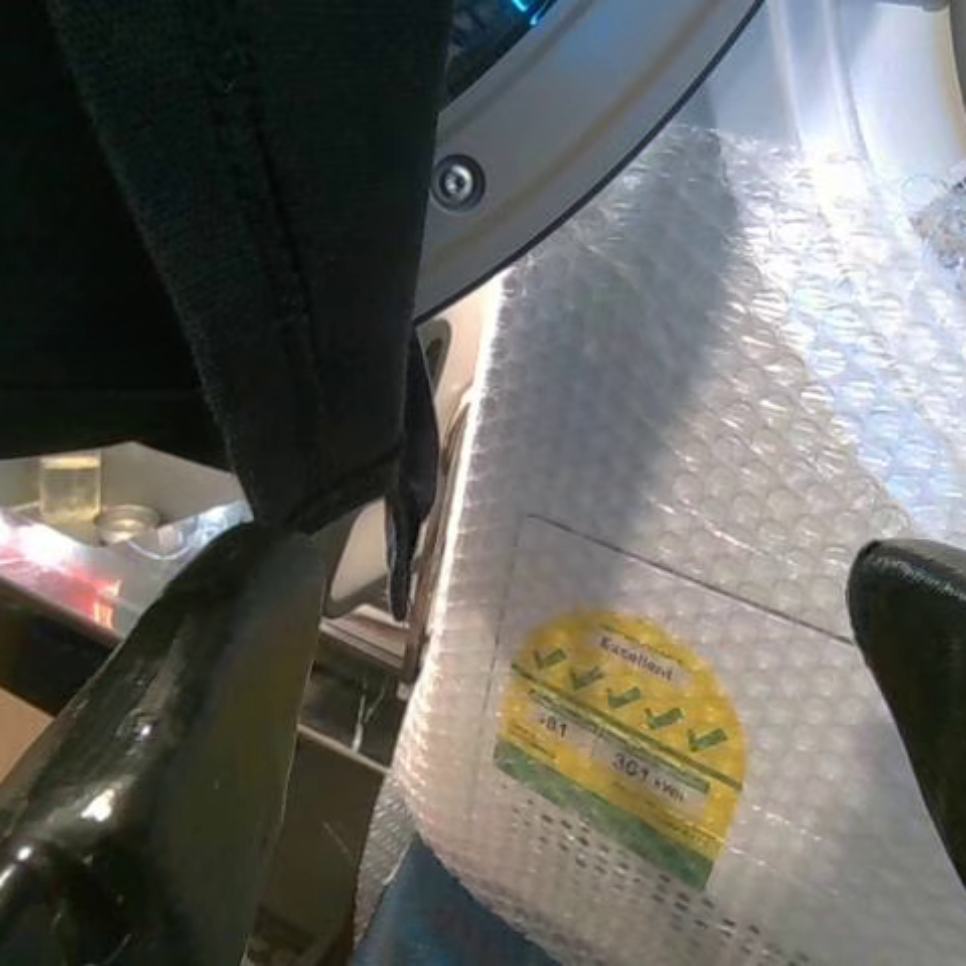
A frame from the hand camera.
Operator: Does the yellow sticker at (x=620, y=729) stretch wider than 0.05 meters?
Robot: Yes.
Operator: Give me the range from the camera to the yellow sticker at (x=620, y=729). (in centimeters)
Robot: About 25.6 centimeters.
